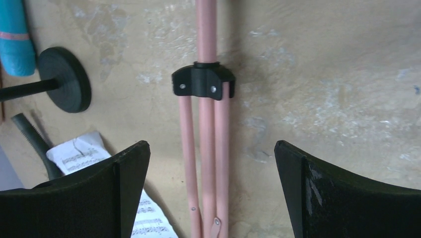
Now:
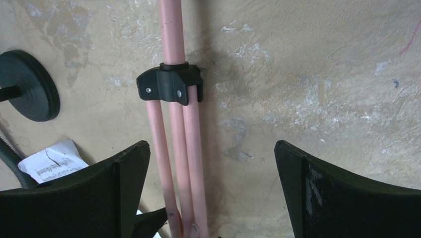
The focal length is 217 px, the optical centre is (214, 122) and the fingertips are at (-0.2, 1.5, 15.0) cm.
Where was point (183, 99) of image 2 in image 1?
[217, 95]
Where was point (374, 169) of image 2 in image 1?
[391, 174]
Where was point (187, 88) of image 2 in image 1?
[222, 83]
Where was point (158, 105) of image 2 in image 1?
[188, 100]
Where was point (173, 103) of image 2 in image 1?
[204, 99]
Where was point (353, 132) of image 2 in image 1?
[371, 136]
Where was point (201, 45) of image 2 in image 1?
[229, 47]
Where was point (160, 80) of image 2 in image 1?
[193, 77]
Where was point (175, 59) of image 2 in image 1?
[208, 58]
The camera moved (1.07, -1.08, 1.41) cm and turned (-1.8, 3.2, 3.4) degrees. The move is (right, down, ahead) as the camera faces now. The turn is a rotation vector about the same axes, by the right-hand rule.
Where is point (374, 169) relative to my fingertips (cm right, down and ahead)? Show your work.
Same point in image 1: (391, 174)
Lens distortion: small
Without the rotation = (391, 174) rotated by (1.8, -3.2, -3.4) degrees = (373, 155)
Shift in y = 155 - 169 = -14 px
Pixels from centre = 155 - 122 = 33 px
Depth = (focal length * move down - pixels from centre * move ahead) / shift = (217 * (-1.08) - 33 * 1.41) / (-14) = (-234.36 - 46.53) / (-14) = -280.89 / (-14) = 20.1 cm
Right of the camera: about 15.1 cm
Down from the camera: about 4.4 cm
From the fingertips = (right, down, depth) - fingertips = (15.1, 4.4, 20.1) - (-0.2, 1.5, 15.0) = (15.3, 2.9, 5.1) cm
Is that point where the fingertips would close? no
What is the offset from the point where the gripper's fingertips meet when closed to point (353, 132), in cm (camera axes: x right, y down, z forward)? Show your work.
Same point in image 1: (371, 136)
Lens distortion: small
Without the rotation = (371, 136) rotated by (1.8, -3.2, -3.4) degrees = (353, 120)
Shift in y = 120 - 132 = -12 px
Pixels from centre = 120 - 122 = -2 px
Depth = (focal length * move down - pixels from centre * move ahead) / shift = (217 * (-1.08) - (-2) * 1.41) / (-12) = (-234.36 - (-2.82)) / (-12) = -231.54 / (-12) = 19.3 cm
Right of the camera: about 12.6 cm
Down from the camera: about 0.9 cm
From the fingertips = (right, down, depth) - fingertips = (12.6, 0.9, 19.3) - (-0.2, 1.5, 15.0) = (12.8, -0.6, 4.3) cm
Is that point where the fingertips would close? no
